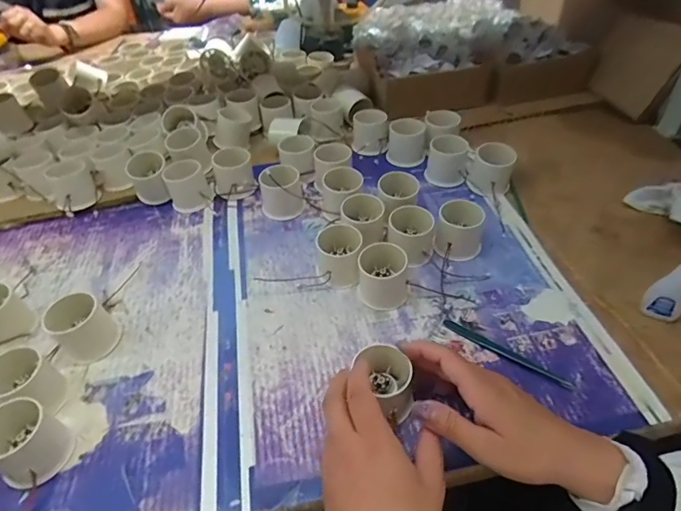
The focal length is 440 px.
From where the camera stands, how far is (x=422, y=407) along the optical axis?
0.326 metres

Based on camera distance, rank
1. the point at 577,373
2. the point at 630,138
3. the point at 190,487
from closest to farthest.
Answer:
1. the point at 190,487
2. the point at 577,373
3. the point at 630,138

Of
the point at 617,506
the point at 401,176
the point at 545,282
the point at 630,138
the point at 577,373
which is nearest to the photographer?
the point at 617,506

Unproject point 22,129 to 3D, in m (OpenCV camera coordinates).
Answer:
(-0.495, -0.195, 0.692)

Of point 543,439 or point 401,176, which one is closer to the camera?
point 543,439

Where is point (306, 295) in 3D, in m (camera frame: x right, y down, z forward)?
(-0.038, 0.045, 0.497)

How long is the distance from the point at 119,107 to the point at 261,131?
9.23 inches

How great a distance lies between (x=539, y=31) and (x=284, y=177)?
1.955 feet

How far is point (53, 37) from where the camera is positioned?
3.483 feet

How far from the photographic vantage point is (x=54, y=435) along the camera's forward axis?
0.384 meters

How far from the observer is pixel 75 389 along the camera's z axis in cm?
42.8

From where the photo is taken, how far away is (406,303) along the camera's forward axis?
0.481m

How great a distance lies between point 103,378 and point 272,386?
0.552ft

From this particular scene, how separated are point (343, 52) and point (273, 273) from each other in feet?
2.168

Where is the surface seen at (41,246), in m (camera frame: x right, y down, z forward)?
(-0.389, -0.012, 0.578)

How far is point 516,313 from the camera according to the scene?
464 millimetres

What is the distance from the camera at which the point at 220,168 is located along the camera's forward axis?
0.587 m

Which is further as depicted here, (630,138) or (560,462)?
(630,138)

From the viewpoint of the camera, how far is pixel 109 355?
1.481ft

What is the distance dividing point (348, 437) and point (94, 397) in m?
0.262

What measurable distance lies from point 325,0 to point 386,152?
414 millimetres

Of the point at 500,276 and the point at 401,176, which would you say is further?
the point at 401,176

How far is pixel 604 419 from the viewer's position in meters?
0.380
